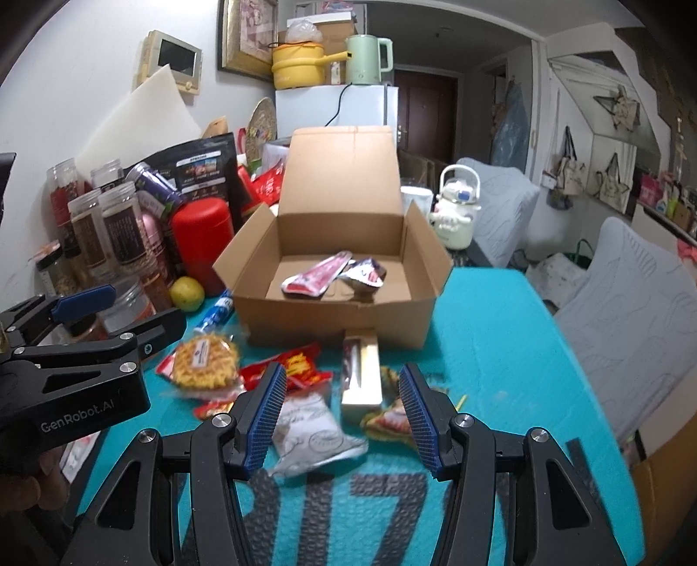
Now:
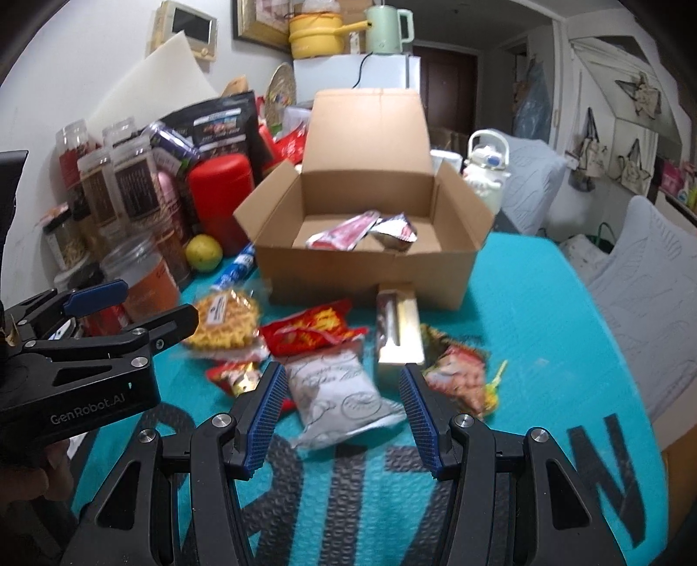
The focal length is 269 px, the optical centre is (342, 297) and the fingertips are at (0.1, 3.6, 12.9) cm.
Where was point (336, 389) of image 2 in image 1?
[304, 427]
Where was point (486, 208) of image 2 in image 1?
[448, 253]
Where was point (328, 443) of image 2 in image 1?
[299, 472]
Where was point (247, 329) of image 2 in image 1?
[228, 372]
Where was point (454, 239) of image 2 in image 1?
[418, 282]
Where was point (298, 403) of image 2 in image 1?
[274, 438]
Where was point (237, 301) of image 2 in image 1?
[218, 344]
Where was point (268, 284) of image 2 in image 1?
[246, 329]
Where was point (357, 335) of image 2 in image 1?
[323, 378]
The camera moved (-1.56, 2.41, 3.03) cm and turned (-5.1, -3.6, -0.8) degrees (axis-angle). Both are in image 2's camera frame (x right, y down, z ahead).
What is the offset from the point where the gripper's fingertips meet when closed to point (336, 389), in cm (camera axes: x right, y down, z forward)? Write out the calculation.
Same point in image 1: (304, 427)
Lens distortion: too large to triangulate
Estimated depth ≈ 18.3 cm
Right of the camera ≈ -0.4 cm
Down from the camera ≈ 6.5 cm
Offset = (right, down, depth) − fingertips = (-0.4, 6.5, 18.3) − (0.1, 3.6, 12.9) = (-0.5, 2.9, 5.4) cm
Is that point where the fingertips would close? no
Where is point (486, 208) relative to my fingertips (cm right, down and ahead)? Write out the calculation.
Same point in image 1: (448, 253)
Lens distortion: too large to triangulate
Estimated depth ≈ 24.2 cm
Right of the camera ≈ 15.2 cm
Down from the camera ≈ -9.3 cm
Offset = (right, down, depth) − fingertips = (15.2, -9.3, 24.2) − (0.1, 3.6, 12.9) = (15.1, -12.9, 11.3) cm
Is that point where the fingertips would close? no
